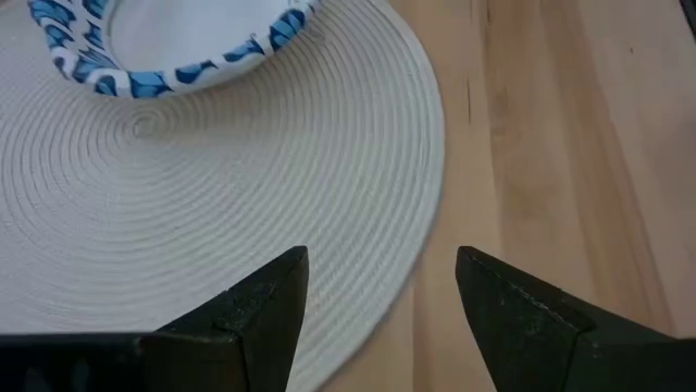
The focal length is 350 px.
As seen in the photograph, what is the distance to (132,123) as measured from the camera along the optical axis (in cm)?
22.6

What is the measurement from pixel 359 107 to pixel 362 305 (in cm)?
12.1

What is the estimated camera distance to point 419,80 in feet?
0.753

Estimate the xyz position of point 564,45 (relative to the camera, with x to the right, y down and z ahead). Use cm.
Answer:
(14.6, -10.6, 23.8)

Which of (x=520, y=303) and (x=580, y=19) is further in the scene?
(x=580, y=19)

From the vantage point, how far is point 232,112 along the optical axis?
22.6 centimetres

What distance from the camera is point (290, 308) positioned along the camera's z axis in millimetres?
86

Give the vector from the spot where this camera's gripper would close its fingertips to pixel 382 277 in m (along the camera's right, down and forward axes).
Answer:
(0.006, 0.021, 0.073)

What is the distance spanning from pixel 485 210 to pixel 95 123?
0.821ft

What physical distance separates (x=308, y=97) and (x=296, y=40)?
51 millimetres

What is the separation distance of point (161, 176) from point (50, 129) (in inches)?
3.53

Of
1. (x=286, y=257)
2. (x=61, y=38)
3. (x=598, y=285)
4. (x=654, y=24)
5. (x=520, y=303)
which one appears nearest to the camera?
(x=520, y=303)

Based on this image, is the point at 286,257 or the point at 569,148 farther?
the point at 569,148

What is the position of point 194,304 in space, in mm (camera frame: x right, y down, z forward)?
(-81, 54, 181)

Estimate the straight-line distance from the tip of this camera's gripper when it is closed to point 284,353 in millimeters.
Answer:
41

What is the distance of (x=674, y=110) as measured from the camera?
8.46 inches

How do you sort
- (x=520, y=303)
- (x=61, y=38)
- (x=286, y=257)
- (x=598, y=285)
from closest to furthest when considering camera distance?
(x=520, y=303) < (x=286, y=257) < (x=598, y=285) < (x=61, y=38)

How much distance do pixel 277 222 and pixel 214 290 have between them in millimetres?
48

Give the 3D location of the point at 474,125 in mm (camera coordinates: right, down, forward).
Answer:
(76, -45, 216)

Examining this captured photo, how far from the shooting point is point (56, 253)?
0.194 m

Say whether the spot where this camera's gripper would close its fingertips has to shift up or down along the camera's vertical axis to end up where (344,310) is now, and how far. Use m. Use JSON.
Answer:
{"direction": "down", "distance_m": 0.037}

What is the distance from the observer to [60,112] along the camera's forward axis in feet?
0.762

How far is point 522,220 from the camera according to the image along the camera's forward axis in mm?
192

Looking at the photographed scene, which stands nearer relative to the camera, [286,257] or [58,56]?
[286,257]

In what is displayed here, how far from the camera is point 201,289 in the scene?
0.184m

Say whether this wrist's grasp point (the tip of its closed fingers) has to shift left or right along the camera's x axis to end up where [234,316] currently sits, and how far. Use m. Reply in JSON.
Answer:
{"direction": "left", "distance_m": 0.031}

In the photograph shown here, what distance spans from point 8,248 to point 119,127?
9.0 cm
